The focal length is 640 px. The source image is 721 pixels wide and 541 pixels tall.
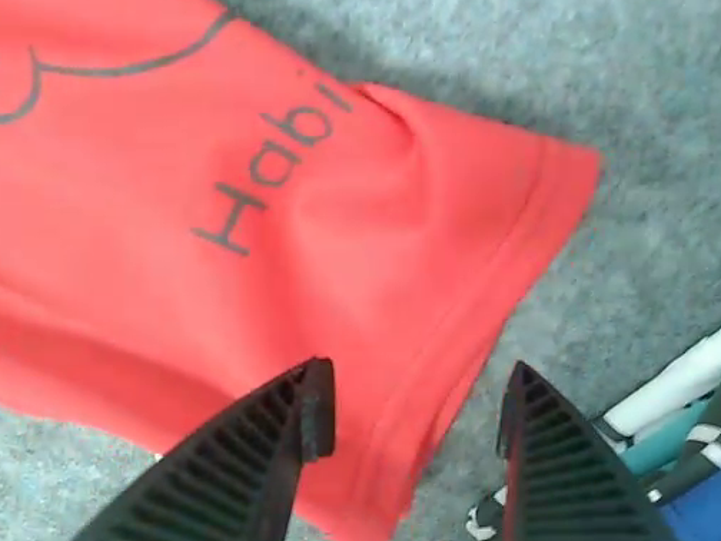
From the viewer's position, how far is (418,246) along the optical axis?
7.20 inches

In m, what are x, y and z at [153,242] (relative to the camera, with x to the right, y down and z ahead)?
(-0.059, -0.008, 0.187)

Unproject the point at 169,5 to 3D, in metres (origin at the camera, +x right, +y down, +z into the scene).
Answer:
(-0.048, -0.067, 0.166)

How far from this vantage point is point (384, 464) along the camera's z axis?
213 mm

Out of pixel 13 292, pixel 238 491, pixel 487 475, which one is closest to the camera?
pixel 238 491

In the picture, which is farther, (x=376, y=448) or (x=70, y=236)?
(x=376, y=448)

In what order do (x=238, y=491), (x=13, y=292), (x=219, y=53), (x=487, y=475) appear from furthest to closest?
(x=487, y=475) > (x=13, y=292) > (x=219, y=53) > (x=238, y=491)

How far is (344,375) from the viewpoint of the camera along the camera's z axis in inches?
8.00

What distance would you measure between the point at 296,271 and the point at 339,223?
0.065 ft

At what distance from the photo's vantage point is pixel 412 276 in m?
0.188

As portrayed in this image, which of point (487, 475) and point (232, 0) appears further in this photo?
point (487, 475)

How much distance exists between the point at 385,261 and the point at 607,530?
0.367ft

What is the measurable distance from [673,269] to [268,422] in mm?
142

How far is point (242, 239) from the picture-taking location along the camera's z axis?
0.611ft

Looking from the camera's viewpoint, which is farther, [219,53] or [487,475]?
[487,475]

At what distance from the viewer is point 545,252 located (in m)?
0.182

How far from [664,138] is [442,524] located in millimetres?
153

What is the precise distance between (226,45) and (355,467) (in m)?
0.135

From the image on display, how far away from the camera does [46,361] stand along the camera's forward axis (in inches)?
7.80

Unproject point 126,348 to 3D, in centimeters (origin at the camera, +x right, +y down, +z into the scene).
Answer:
(-7.1, 2.4, 19.8)

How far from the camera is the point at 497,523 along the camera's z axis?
0.221 m

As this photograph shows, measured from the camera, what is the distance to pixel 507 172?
172mm

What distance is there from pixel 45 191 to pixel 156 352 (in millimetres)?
56
